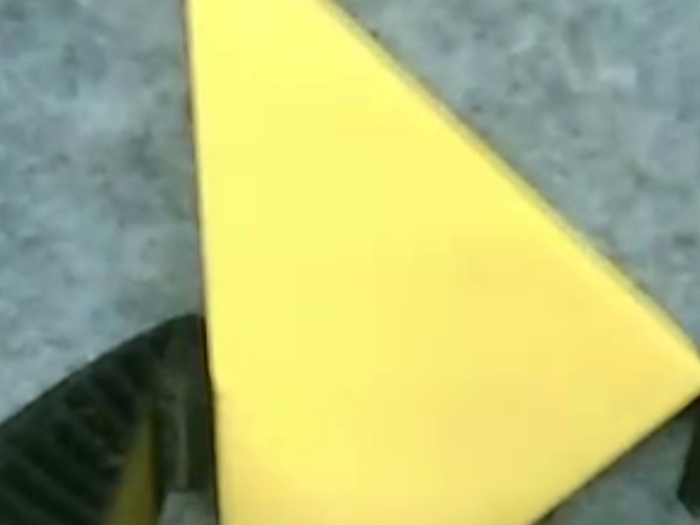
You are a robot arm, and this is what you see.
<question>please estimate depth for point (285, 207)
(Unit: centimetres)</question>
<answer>Approximately 9.8 centimetres.</answer>
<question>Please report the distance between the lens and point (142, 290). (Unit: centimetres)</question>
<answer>Approximately 11.2 centimetres.</answer>
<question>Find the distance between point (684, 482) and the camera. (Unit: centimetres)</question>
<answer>Approximately 11.4 centimetres.</answer>
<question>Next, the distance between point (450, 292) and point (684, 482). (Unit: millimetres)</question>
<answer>Approximately 32 millimetres.</answer>
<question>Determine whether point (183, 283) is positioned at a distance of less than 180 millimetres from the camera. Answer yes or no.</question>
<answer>Yes.</answer>
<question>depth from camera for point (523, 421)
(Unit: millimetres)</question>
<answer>Approximately 108 millimetres.</answer>
